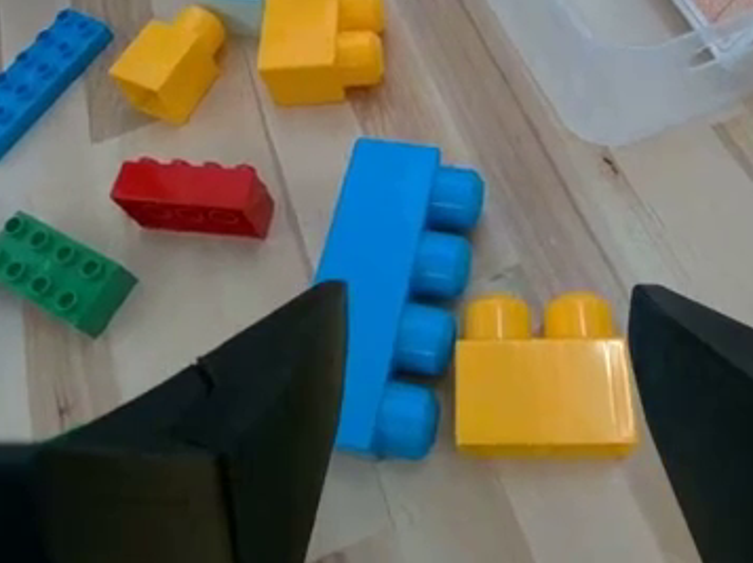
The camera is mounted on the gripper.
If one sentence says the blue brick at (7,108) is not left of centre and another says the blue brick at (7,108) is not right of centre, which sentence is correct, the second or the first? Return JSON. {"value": "the second"}
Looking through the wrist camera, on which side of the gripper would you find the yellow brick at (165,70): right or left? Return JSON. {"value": "left"}
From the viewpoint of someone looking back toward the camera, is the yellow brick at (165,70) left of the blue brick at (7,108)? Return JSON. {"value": "yes"}
